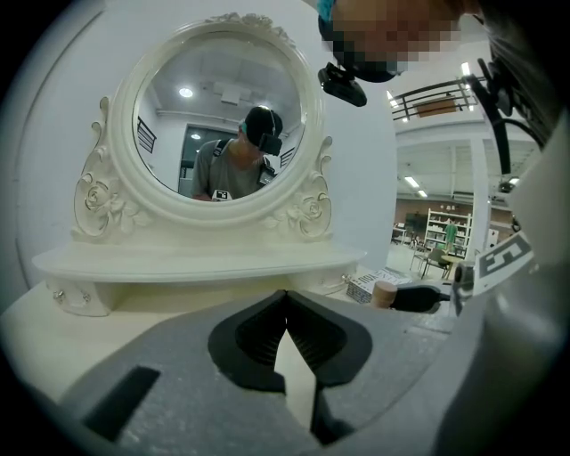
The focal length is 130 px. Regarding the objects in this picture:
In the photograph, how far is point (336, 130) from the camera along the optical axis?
1.262 ft

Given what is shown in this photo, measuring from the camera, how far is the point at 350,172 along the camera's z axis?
447 mm

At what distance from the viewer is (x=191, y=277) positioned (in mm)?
148

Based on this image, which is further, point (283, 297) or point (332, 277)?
point (332, 277)

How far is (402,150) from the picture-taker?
2.331 metres

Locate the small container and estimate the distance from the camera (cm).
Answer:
[386,294], 14.0 cm

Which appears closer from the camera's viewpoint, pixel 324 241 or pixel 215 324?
pixel 215 324

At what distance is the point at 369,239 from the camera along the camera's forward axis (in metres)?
0.596

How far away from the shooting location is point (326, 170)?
1.198ft

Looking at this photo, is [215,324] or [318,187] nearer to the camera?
[215,324]

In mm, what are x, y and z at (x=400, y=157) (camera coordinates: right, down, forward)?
(3018, -1805, 2665)

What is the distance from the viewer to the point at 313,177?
13.39 inches

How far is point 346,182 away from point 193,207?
46.5 cm

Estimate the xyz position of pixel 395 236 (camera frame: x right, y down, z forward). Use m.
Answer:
(5.409, 0.525, 5.499)

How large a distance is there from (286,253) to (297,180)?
0.176 m

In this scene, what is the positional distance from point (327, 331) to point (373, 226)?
27.07 inches

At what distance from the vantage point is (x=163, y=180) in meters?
0.215

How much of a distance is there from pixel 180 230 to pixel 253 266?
0.167 m
